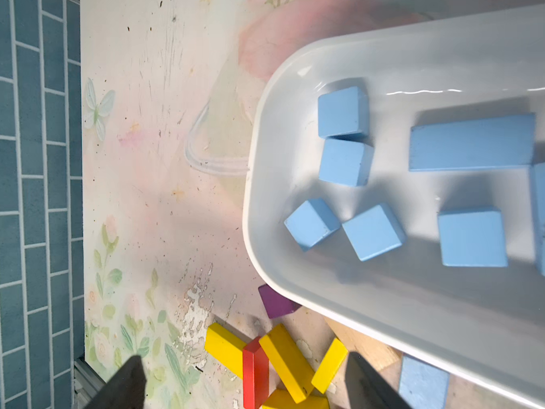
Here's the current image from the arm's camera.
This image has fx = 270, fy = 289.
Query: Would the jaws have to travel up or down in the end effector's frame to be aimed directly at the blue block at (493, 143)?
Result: Up
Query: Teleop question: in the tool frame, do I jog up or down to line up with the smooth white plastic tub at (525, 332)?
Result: Down
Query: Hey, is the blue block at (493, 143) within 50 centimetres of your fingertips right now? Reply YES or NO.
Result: YES
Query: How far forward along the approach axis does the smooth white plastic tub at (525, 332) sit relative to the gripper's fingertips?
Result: 60 millimetres
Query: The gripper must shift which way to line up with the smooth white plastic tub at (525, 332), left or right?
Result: Right
